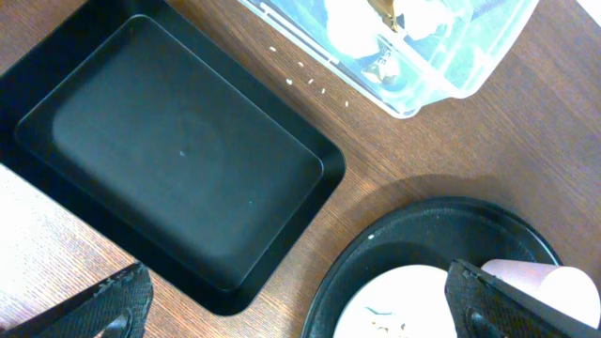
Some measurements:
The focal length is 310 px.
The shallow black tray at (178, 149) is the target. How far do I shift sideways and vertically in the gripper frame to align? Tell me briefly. You'd move 0.122 meters to the left and 0.043 meters down.
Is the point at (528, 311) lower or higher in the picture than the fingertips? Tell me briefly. In the picture, the point at (528, 311) appears lower than the fingertips.
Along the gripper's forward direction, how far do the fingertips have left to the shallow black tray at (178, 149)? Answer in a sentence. In the gripper's forward direction, the gap from the tips to the shallow black tray at (178, 149) measures 0.209 meters.
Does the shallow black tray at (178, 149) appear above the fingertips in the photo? Yes.
